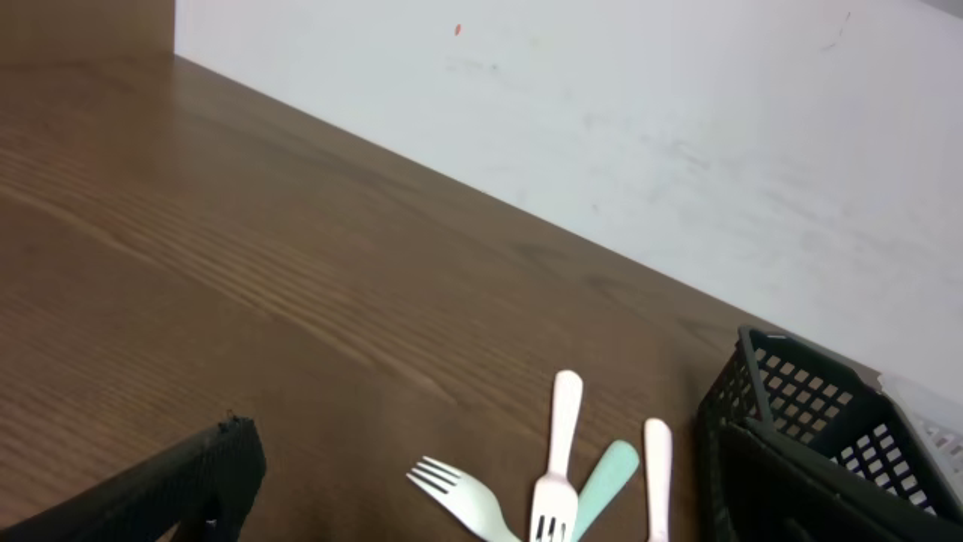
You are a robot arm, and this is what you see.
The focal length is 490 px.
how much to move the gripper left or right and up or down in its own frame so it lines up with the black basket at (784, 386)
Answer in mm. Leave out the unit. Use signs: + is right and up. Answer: +234, -175
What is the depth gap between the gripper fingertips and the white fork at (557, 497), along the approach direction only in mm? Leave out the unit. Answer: 138
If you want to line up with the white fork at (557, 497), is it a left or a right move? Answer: right
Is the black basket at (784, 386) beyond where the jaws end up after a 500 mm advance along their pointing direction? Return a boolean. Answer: False
